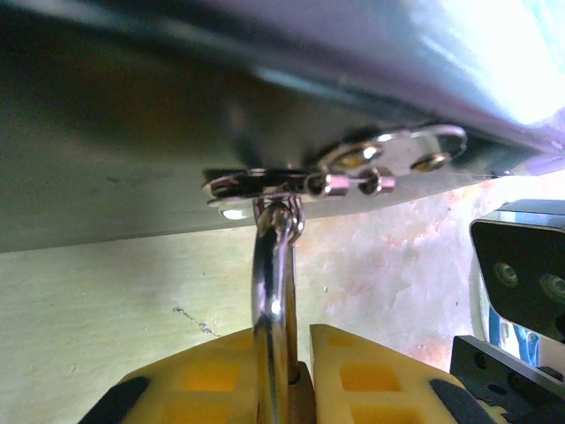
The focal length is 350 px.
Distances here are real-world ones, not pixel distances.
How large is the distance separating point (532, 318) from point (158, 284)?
12.7 centimetres

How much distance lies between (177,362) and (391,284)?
0.514 feet

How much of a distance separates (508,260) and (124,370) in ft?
0.421

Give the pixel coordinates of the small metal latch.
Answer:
(353,172)

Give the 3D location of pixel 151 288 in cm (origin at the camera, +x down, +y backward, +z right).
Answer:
(2.4, -10.8, -4.1)

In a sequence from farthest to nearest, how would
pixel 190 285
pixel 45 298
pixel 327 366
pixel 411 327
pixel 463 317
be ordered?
pixel 463 317, pixel 411 327, pixel 190 285, pixel 45 298, pixel 327 366

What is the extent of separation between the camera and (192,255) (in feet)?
0.391

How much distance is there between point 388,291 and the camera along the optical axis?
0.198m

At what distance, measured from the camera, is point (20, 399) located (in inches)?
3.28

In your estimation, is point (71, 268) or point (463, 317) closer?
point (71, 268)

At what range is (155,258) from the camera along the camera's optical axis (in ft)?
0.363

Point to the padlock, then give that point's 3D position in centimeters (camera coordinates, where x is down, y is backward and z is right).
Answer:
(272, 291), at (1.4, -5.9, -0.2)

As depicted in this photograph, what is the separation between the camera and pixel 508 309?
0.127 m

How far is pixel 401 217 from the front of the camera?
0.720 ft

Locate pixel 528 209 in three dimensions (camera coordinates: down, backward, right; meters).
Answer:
(-0.001, -0.115, 0.082)

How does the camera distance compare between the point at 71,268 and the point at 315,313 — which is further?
the point at 315,313

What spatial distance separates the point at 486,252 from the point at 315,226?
7.1 centimetres

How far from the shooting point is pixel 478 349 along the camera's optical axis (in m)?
0.145

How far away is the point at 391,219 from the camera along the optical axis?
0.694 ft
